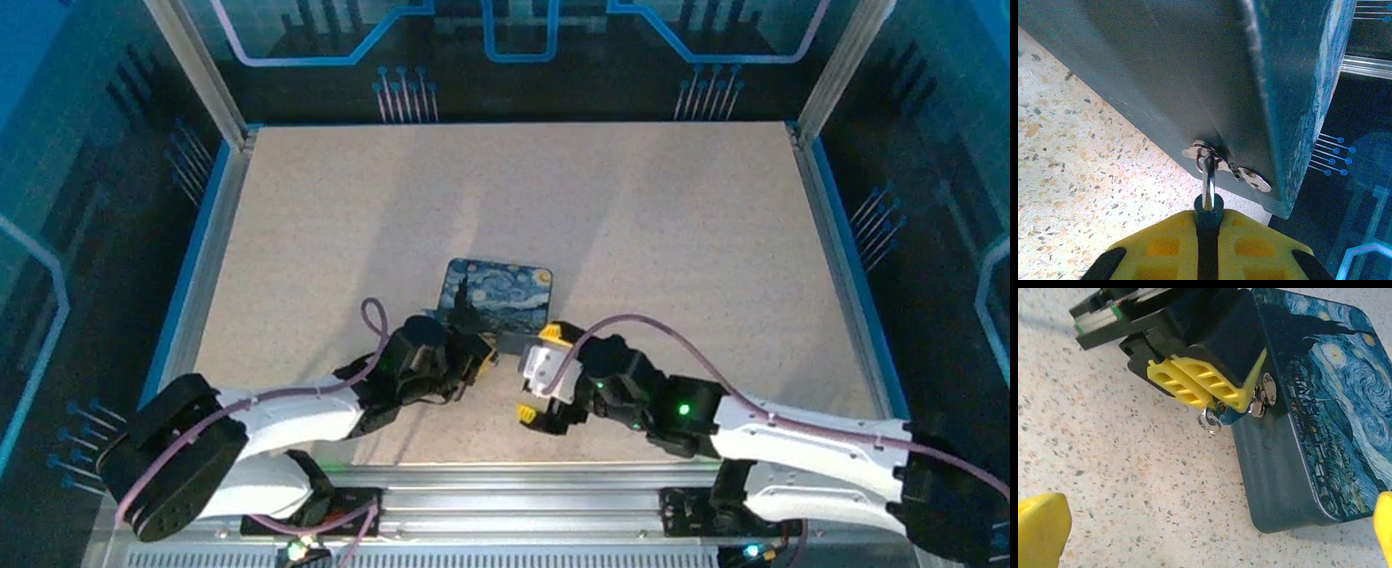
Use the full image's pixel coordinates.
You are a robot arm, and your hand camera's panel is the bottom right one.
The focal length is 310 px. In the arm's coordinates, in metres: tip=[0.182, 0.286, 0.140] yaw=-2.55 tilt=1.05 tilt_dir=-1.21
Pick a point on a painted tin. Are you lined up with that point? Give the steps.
Painted tin: pixel (1356, 415)
Spot straight below the gripper: (1146, 547)
Gap right in the picture ≈ 0.122 m
Gap up in the picture ≈ 0.078 m
Picture right, in the arm's axes = (cos(yaw), sin(yaw)) = (cos(-2.55), sin(-2.55)) = (-0.830, -0.558)
Picture up, in the arm's axes = (-sin(yaw), cos(yaw)) = (0.558, -0.830)
Move = gap right × picture right + gap up × picture up = 0.122 × (-0.830, -0.558) + 0.078 × (0.558, -0.830) = (-0.058, -0.133) m
Goal = tip + move = (0.182, 0.286) + (-0.058, -0.133) = (0.124, 0.153) m
Length of the move = √((-0.058)² + (-0.133)²) = 0.145 m
Lined up (within 0.02 m)? 0.145 ≥ 0.02, so no
